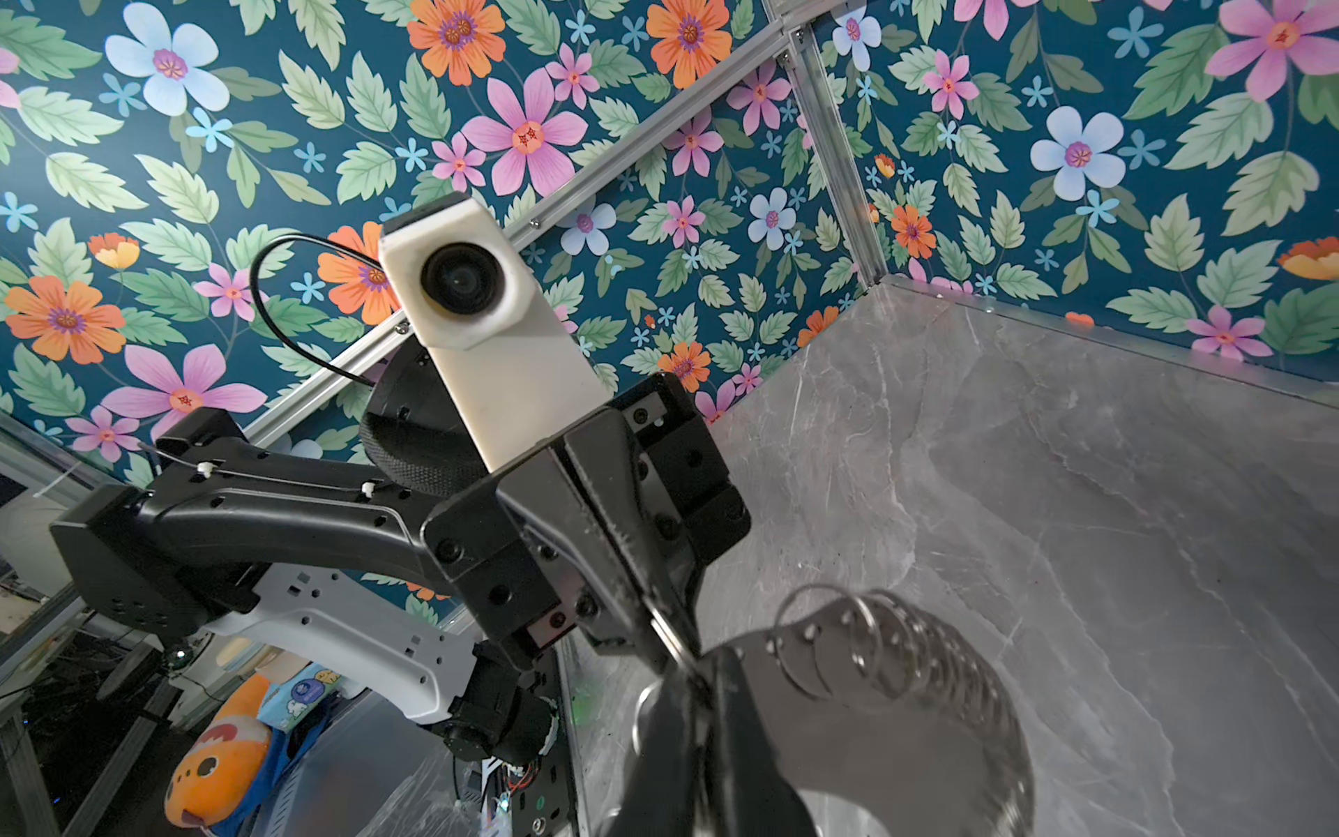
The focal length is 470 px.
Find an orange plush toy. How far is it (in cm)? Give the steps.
Location: (220, 765)
Edge pixels: (200, 736), (255, 777)
Size in pixels = √((255 - 200)² + (777 - 736)²) = 69 px
Physical size ≈ 10.4 cm
Distance from the camera = focal length × physical size / size in pixels = 470 × 10.4 / 69 = 70.8 cm
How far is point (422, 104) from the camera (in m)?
0.55
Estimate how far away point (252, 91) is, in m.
0.50
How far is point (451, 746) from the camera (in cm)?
45.3
